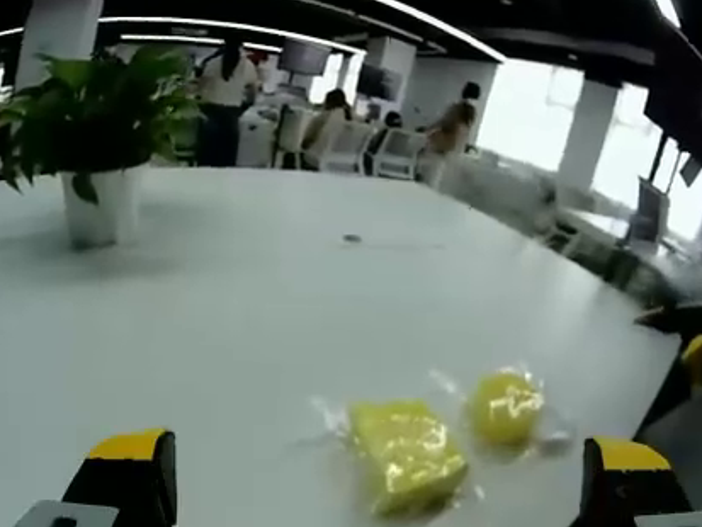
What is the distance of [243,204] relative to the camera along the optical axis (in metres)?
0.777

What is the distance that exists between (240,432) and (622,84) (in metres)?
5.408

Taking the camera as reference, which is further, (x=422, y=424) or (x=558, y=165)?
(x=558, y=165)

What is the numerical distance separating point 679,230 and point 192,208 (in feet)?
14.968

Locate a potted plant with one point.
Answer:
(99, 141)

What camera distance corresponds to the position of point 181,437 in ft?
0.807

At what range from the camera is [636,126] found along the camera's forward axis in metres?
3.275

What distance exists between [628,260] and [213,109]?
107.18 inches

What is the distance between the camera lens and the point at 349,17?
4959mm

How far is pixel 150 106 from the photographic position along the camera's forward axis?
1.449ft

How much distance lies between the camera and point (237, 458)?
244 mm

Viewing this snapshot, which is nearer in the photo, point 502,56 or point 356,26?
point 502,56

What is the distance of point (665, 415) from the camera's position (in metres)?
0.323

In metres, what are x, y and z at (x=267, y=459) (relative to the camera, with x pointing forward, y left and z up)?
(0.250, 0.069, -0.154)

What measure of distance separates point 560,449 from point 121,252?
64.1cm

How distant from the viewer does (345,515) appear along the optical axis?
0.712 ft

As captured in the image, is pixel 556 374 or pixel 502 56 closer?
pixel 556 374

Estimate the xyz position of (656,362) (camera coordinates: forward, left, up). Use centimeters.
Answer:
(48.6, -58.2, -19.1)
